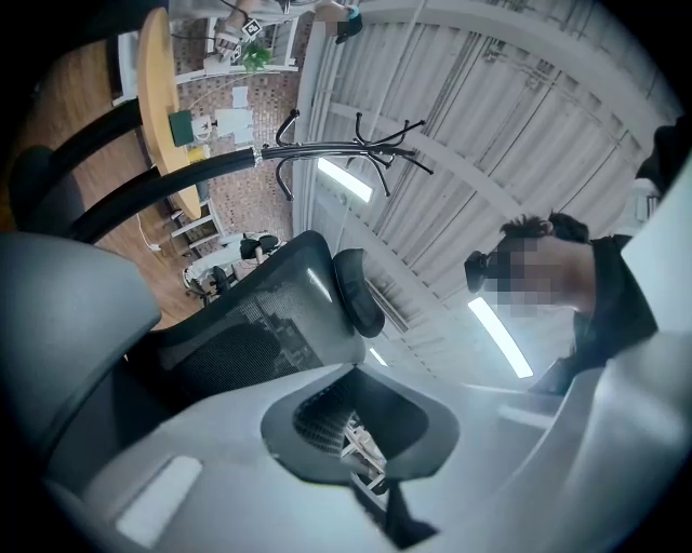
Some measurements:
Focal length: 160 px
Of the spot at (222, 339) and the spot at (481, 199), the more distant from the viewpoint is the spot at (481, 199).
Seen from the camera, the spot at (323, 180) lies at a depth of 282 centimetres.
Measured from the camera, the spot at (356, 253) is 52 centimetres away.
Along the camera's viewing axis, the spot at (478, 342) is 198 centimetres out.
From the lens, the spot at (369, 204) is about 247 centimetres away.
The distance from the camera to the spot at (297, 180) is 279 centimetres.
